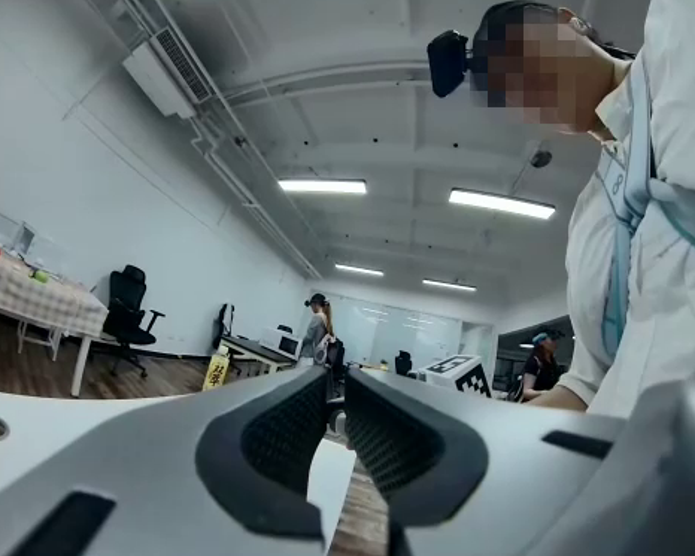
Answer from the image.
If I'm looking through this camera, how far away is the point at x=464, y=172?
2.776 m
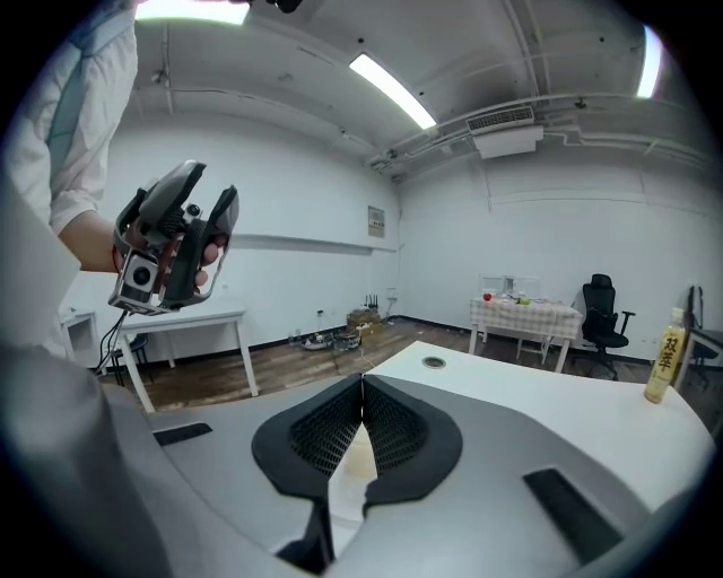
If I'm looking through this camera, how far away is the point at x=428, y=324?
3.168 m
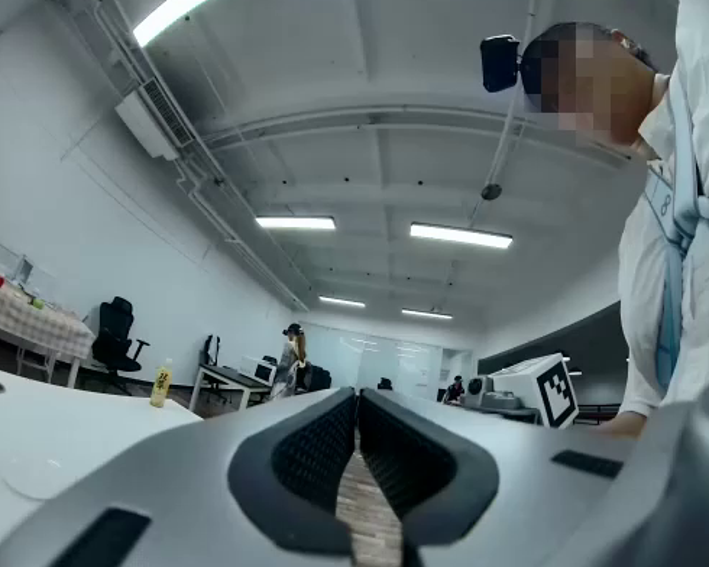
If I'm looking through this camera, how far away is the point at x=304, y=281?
5.628 m
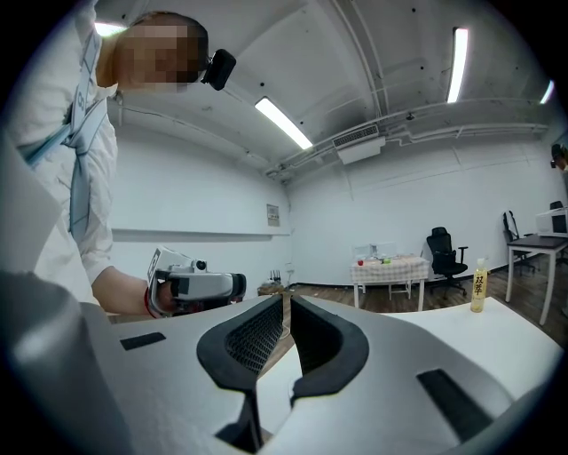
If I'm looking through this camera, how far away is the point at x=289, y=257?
3.648 m
